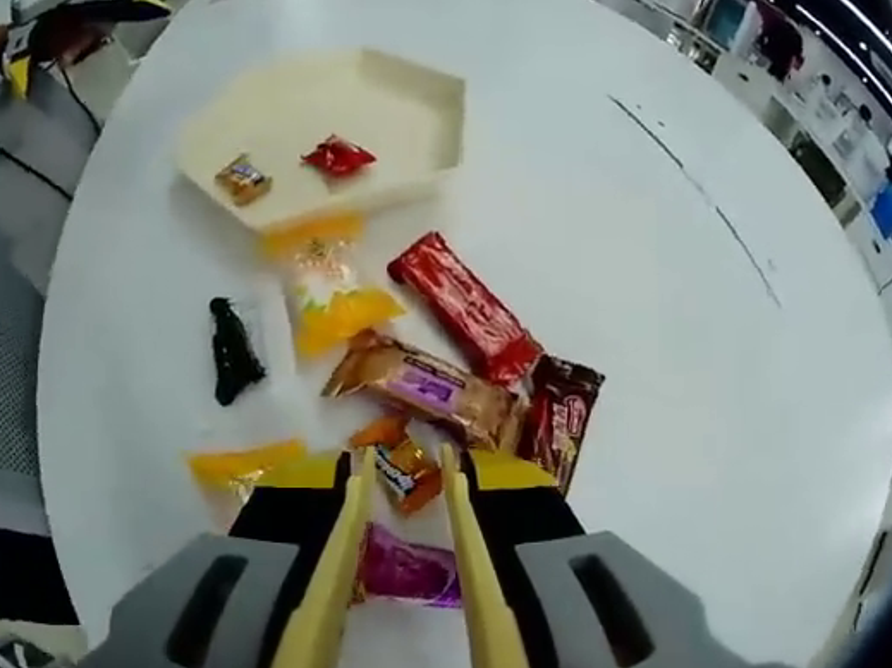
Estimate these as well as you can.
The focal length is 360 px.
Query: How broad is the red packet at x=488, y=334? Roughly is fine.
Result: 3 cm
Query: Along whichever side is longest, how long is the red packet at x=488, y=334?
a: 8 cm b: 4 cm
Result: a: 8 cm
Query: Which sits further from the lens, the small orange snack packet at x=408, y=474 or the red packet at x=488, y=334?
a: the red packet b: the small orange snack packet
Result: a: the red packet
